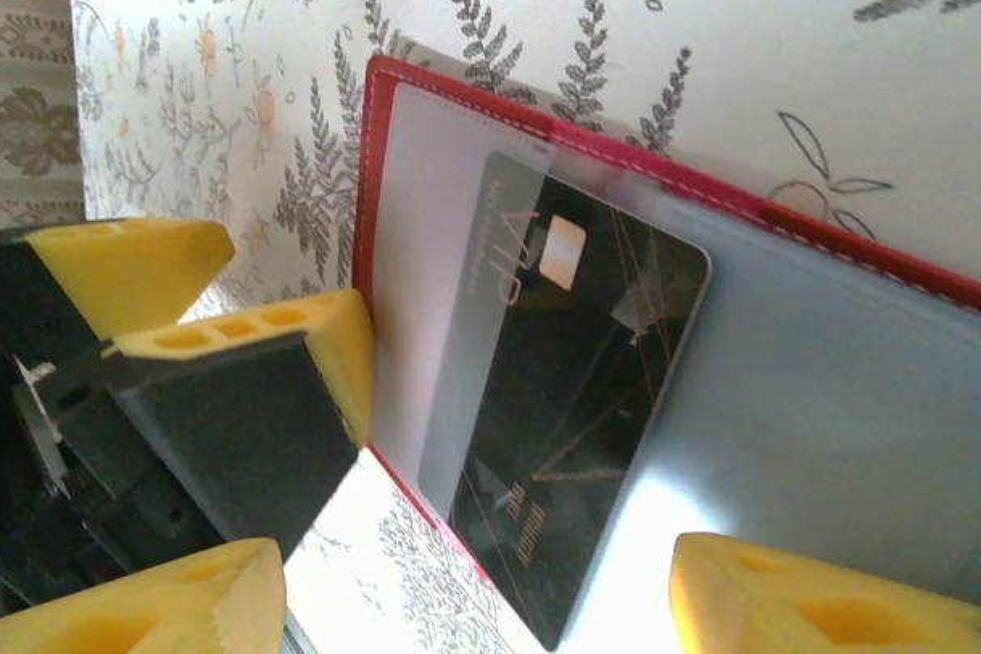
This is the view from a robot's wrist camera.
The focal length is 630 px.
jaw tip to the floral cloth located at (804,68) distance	8.4 cm.
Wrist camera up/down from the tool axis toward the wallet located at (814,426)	Up.
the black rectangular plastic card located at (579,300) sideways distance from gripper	1.8 cm to the right.
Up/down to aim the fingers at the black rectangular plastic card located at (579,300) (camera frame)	Up.
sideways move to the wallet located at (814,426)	4.6 cm to the right.
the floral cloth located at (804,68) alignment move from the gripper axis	4.5 cm to the right, 6.7 cm up.
